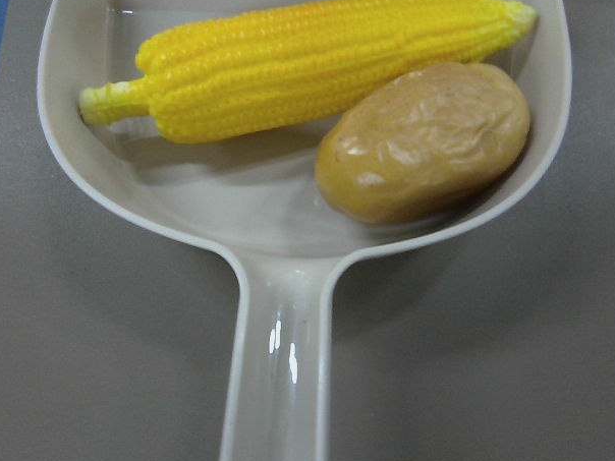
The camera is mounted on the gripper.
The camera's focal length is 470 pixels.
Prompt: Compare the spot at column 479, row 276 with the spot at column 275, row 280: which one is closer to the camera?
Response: The spot at column 275, row 280.

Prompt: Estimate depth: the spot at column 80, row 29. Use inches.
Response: 9.0 inches.

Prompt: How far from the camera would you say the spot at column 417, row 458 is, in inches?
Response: 8.0 inches.

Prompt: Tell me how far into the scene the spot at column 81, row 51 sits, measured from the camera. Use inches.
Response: 8.9 inches.

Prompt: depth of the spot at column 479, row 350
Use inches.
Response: 8.3 inches.

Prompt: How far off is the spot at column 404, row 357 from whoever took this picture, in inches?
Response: 8.3 inches.

